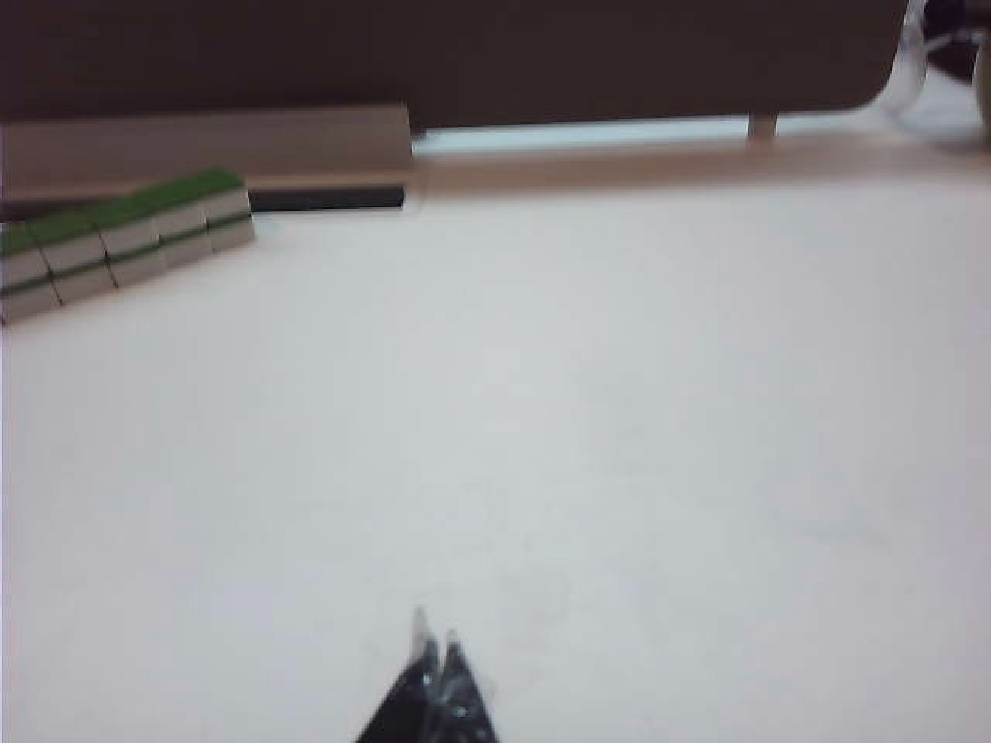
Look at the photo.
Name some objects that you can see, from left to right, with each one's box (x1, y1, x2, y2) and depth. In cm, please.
1. green and white block: [0, 226, 48, 288]; 41.7 cm
2. green and white block: [0, 276, 60, 324]; 42.7 cm
3. dark monitor: [0, 0, 906, 130]; 59.9 cm
4. black bar: [0, 186, 404, 223]; 59.1 cm
5. green and white block: [26, 211, 105, 274]; 42.7 cm
6. green and white block: [53, 260, 115, 303]; 44.2 cm
7. green and white block: [87, 198, 167, 286]; 44.5 cm

